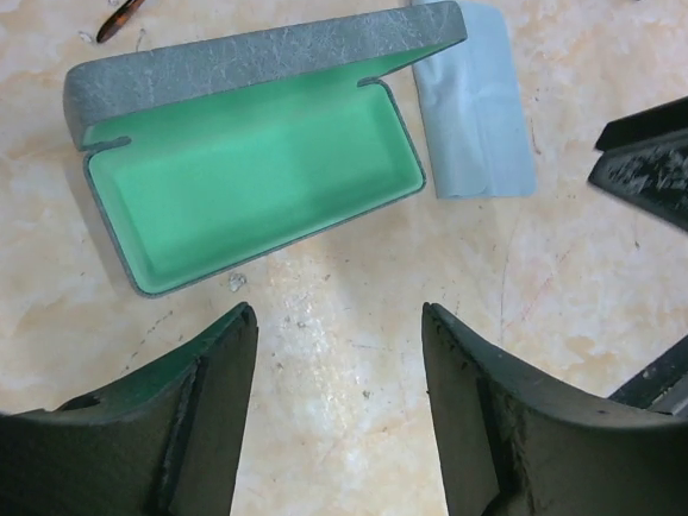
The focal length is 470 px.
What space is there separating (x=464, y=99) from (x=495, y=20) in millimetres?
75

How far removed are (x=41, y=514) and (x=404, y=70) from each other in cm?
28.5

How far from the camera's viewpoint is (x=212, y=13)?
0.235m

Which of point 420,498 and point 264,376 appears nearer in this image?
point 264,376

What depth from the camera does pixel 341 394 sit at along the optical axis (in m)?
0.238

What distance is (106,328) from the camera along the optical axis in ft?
0.638

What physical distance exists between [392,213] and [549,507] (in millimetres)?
212

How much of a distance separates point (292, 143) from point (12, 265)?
0.137m

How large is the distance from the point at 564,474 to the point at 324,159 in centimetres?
21.3

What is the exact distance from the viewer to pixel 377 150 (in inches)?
10.48

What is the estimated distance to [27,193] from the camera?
18.8cm

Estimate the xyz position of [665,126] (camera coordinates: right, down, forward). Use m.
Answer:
(0.135, -0.055, 0.195)

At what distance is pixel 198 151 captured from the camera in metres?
0.220

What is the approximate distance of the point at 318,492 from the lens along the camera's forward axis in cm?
22.6

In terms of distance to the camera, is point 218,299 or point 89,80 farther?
point 218,299

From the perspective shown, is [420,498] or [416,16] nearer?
[416,16]

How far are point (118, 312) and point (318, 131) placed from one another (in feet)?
0.442

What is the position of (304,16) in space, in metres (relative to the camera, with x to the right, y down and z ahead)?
(-0.022, -0.136, 0.259)

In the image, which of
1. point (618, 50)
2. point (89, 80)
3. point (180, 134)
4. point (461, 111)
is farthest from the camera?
point (618, 50)

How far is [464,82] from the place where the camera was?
30.6 cm

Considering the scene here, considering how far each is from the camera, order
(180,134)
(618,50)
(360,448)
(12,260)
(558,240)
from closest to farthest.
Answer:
(12,260) → (180,134) → (360,448) → (558,240) → (618,50)

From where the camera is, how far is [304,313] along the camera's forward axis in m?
0.235

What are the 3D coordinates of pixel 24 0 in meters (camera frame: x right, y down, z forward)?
(-0.139, -0.112, 0.197)
